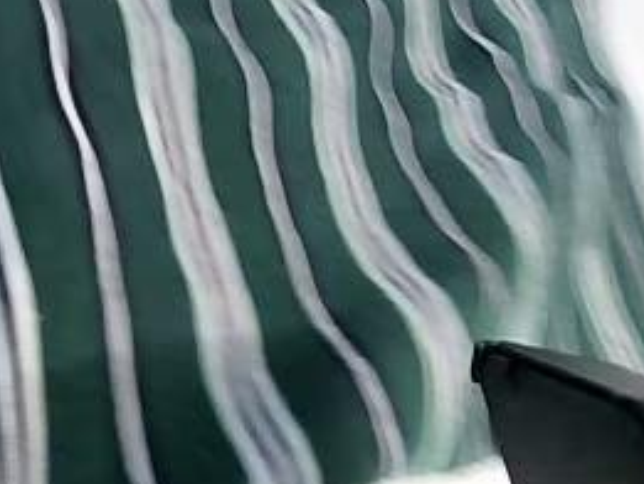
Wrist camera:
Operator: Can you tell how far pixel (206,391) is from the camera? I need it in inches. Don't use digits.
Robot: four inches
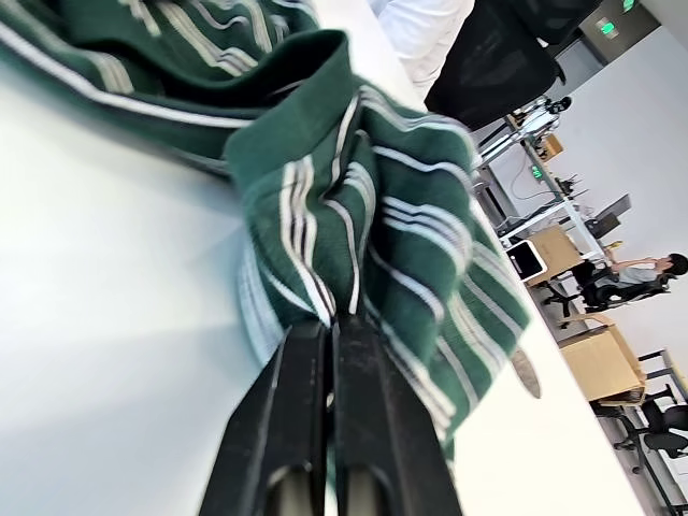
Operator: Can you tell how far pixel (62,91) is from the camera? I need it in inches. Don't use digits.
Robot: four inches
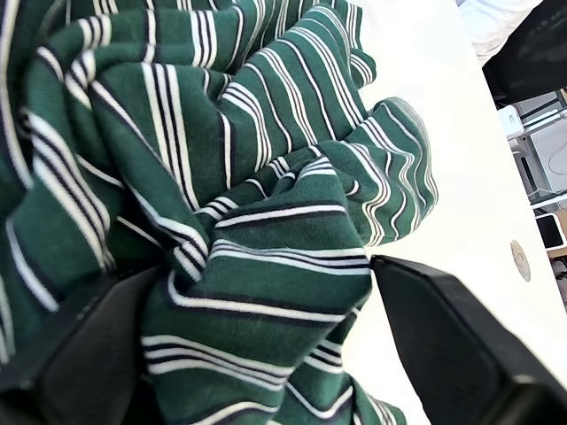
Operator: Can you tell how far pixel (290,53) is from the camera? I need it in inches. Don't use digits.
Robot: five inches
